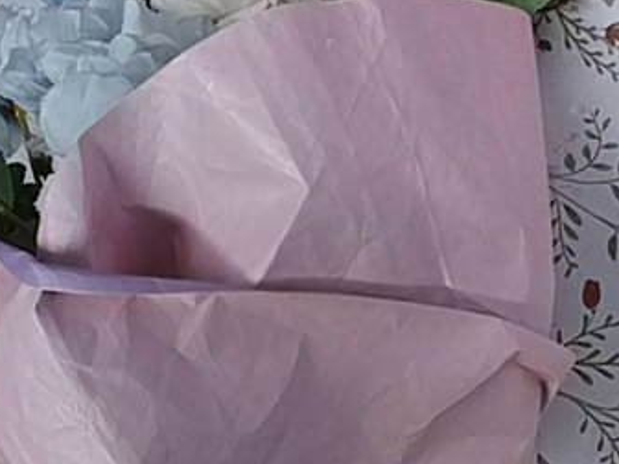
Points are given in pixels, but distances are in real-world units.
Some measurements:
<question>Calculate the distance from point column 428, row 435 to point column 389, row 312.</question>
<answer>2.9 cm</answer>
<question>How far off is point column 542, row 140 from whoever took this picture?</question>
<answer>16.6 cm</answer>
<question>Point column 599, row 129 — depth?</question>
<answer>20.5 cm</answer>
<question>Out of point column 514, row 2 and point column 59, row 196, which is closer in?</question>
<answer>point column 59, row 196</answer>
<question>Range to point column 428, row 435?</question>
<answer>13.2 cm</answer>
